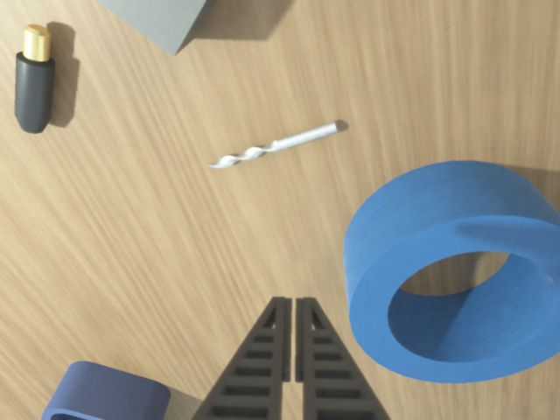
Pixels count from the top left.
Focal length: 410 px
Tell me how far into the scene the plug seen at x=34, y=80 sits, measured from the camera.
18.0 cm
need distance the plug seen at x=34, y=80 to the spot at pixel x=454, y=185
19.2 cm
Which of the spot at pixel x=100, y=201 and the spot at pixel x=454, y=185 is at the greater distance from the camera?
the spot at pixel x=100, y=201
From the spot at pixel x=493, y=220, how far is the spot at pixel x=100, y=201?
19.9 cm
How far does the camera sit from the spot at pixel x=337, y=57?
18.0 cm
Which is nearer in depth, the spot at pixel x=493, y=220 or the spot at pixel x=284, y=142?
the spot at pixel x=493, y=220
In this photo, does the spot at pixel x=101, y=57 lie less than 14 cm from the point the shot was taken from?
no
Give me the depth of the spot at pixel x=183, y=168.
21.6 cm
